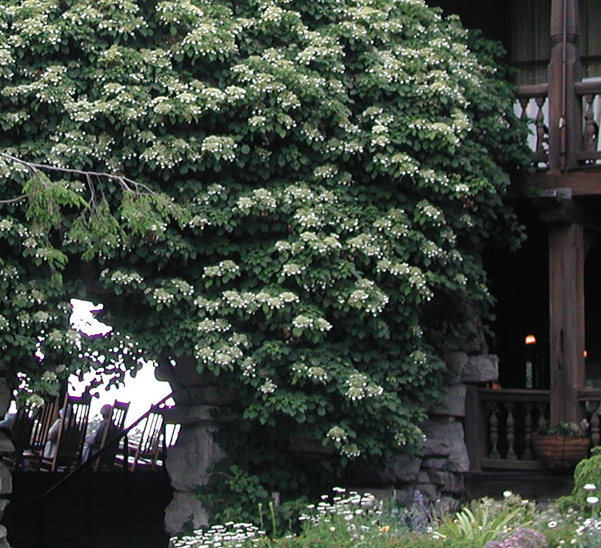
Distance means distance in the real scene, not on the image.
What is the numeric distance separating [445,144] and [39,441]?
26.2 feet

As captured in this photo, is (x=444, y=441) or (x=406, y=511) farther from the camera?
(x=444, y=441)

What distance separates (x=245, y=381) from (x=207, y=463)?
132cm

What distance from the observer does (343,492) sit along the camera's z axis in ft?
45.2

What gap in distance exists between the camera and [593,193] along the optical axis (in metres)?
15.0

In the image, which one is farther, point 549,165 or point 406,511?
point 549,165

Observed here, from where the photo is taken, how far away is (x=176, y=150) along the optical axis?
45.2ft

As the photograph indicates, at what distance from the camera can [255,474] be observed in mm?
14201

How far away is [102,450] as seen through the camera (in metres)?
17.9

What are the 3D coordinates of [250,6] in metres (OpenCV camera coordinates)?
(-0.47, -2.51, 14.58)

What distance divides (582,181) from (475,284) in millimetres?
1477

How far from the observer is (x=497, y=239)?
1557 cm

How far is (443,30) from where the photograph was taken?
603 inches

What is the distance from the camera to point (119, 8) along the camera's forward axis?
14.2m

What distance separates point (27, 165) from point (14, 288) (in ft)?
3.64

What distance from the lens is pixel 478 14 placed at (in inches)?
718

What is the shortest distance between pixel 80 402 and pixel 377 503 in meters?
7.25

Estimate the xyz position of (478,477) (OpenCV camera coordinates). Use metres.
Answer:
(1.79, 2.03, 15.69)

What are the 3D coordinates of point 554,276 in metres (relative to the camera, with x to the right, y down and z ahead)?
(2.49, 0.03, 15.25)

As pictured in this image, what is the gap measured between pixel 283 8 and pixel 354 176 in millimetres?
1726
